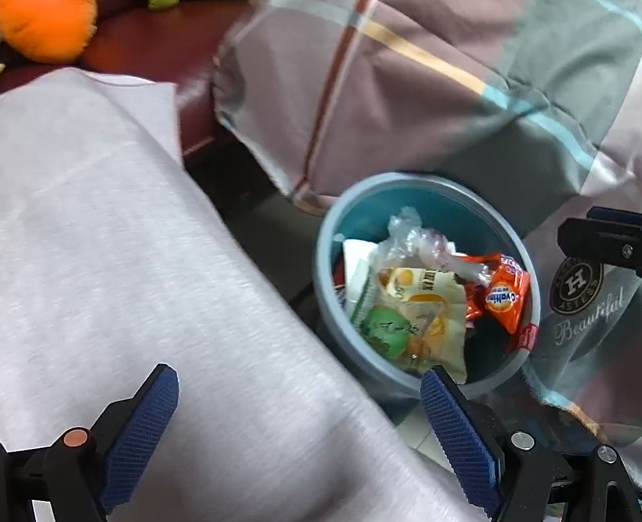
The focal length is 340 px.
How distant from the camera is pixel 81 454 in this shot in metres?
0.05

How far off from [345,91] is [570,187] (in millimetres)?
234

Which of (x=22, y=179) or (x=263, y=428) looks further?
(x=22, y=179)

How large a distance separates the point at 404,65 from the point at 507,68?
4.07 inches

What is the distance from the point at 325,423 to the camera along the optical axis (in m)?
0.15

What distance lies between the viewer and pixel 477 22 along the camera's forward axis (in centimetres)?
23.9

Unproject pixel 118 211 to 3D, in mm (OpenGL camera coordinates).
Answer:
(-131, 34, -192)

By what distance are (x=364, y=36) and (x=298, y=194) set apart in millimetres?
184

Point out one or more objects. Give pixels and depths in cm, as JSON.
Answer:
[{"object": "plaid quilt", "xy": [445, 59], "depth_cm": 26.1}, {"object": "blue round bin", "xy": [418, 194], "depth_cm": 35.8}, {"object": "yellow-white packet", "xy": [428, 319], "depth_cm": 27.7}, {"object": "orange packet", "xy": [502, 299], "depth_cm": 30.0}, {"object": "pale lilac cloth", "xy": [113, 253], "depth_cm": 17.8}]

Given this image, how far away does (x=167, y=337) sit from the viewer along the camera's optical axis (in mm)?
161

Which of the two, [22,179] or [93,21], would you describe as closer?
[22,179]

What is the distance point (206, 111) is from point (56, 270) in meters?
0.34

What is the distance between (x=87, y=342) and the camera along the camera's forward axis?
14.9cm

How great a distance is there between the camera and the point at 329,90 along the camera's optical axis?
285 millimetres

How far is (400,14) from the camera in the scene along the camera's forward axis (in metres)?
0.24

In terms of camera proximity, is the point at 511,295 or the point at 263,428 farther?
the point at 511,295

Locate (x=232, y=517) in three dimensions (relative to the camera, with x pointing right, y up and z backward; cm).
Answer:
(-3.9, -11.9, -12.1)

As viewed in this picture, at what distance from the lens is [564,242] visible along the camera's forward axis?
13.3 centimetres
